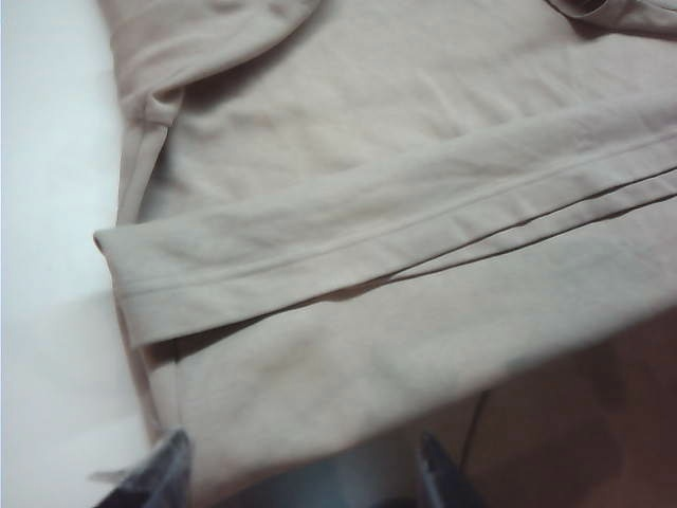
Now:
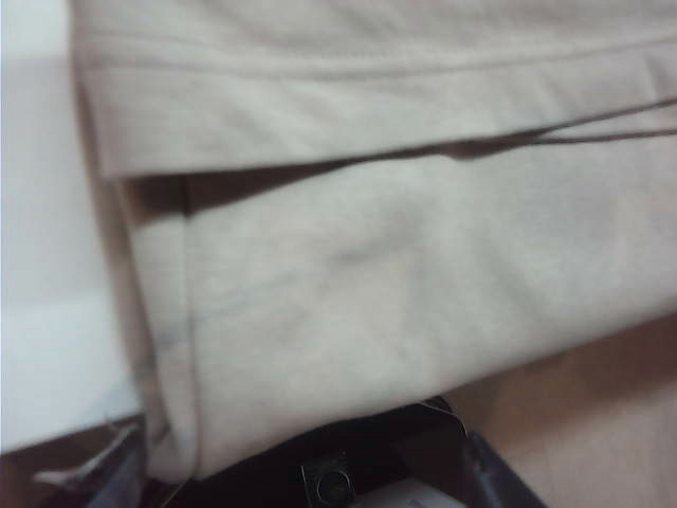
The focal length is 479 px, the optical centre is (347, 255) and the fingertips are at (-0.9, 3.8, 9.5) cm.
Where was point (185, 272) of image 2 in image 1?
[176, 389]
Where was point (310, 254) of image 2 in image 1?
[244, 370]
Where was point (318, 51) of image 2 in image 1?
[240, 262]
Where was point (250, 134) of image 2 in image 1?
[203, 313]
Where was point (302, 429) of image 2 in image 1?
[251, 473]
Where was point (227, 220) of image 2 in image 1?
[198, 359]
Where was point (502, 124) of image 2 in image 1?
[360, 276]
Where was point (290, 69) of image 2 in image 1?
[224, 275]
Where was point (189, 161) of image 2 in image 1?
[172, 332]
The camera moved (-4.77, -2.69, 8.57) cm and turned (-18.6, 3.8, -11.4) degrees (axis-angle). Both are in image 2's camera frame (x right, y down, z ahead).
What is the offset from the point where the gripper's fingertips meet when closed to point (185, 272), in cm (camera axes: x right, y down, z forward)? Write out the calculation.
Same point in image 1: (176, 389)
Lens distortion: small
Without the rotation = (176, 389) rotated by (18.6, -3.8, 11.4) degrees = (136, 193)
Disparity in y = 193 - 272 = -79 px
Pixels from centre = 193 - 255 = -62 px
Depth = (focal length * move down - pixels from centre * move ahead) / disparity = (479 * (-2.69) - (-62) * 8.57) / (-79) = (-1288.51 - (-531.34)) / (-79) = -757.17 / (-79) = 9.6 cm
Right of the camera = (x - centre x) * depth / focal length = (185 - 347) * 9.6 / 479 = -3.2 cm
Down from the camera = (y - centre y) * depth / focal length = (272 - 255) * 9.6 / 479 = 0.3 cm
Offset = (right, down, depth) - fingertips = (-3.2, 0.3, 9.6) - (-0.9, 3.8, 9.5) = (-2.3, -3.5, 0.1) cm
Between the fingers? no
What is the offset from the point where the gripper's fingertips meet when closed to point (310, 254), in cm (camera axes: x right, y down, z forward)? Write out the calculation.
Same point in image 1: (244, 370)
Lens distortion: small
Without the rotation = (244, 370) rotated by (18.6, -3.8, 11.4) degrees = (207, 188)
Disparity in x = 207 - 310 = -103 px
Pixels from centre = 207 - 347 = -140 px
Depth = (focal length * move right - pixels from centre * move ahead) / disparity = (479 * (-4.77) - (-140) * 8.57) / (-103) = (-2284.83 - (-1199.8)) / (-103) = -1085.03 / (-103) = 10.5 cm
Right of the camera = (x - centre x) * depth / focal length = (310 - 347) * 10.5 / 479 = -0.8 cm
Down from the camera = (y - centre y) * depth / focal length = (254 - 255) * 10.5 / 479 = 0.0 cm
Offset = (right, down, depth) - fingertips = (-0.8, 0.0, 10.5) - (-0.9, 3.8, 9.5) = (0.1, -3.8, 1.0) cm
Between the fingers? no
